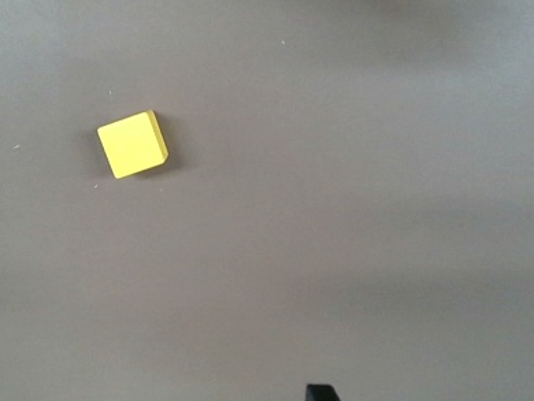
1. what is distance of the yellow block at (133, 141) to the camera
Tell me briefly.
From where the picture was taken, the yellow block at (133, 141) is about 477 mm away.
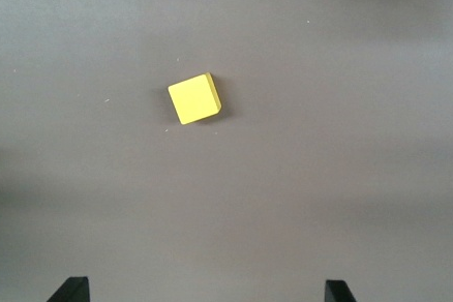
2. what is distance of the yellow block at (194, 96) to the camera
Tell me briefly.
From where the picture was taken, the yellow block at (194, 96) is about 478 mm away.
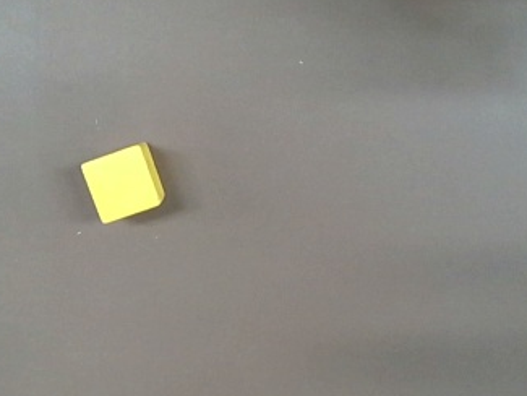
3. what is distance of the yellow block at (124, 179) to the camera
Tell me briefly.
From where the picture was taken, the yellow block at (124, 179) is about 477 mm away.
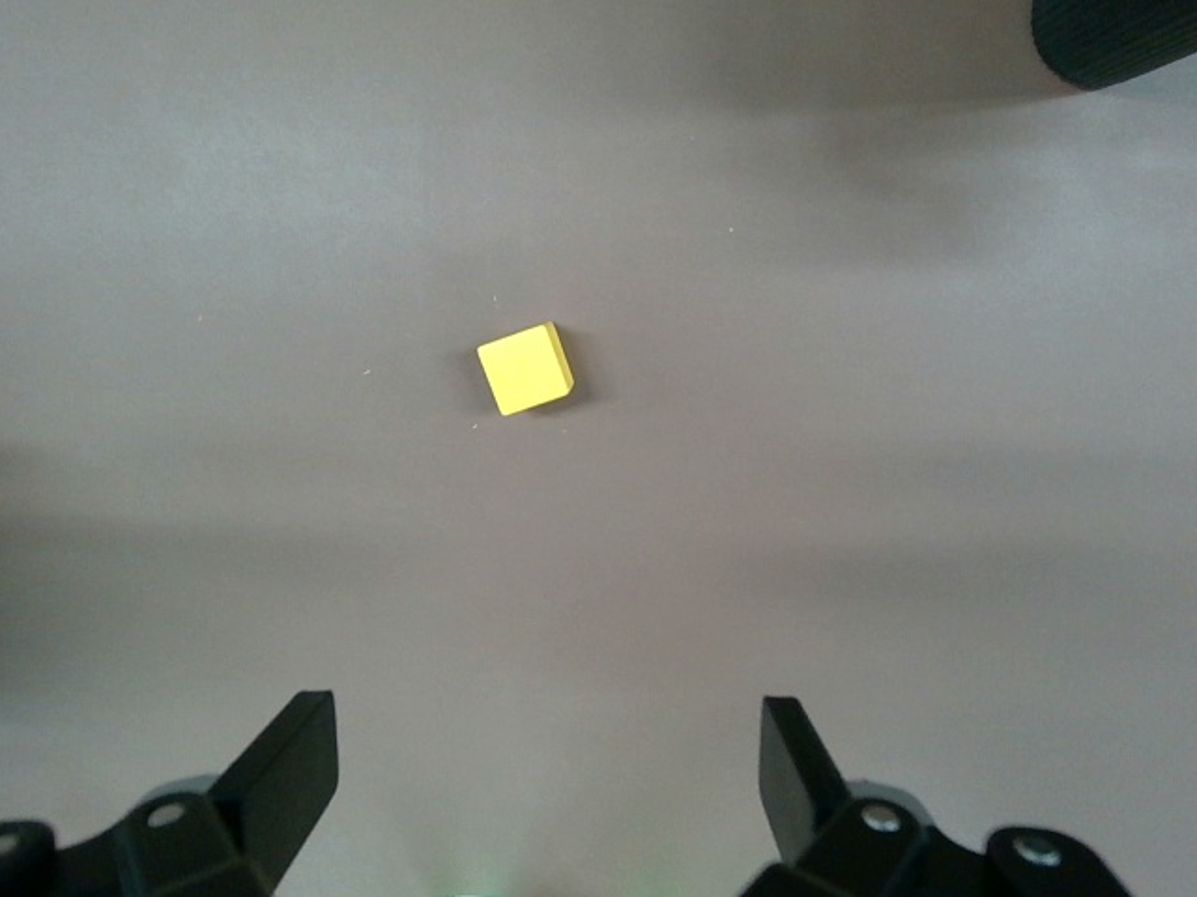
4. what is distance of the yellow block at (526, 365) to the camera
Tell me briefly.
From where the picture was taken, the yellow block at (526, 365) is about 476 mm away.
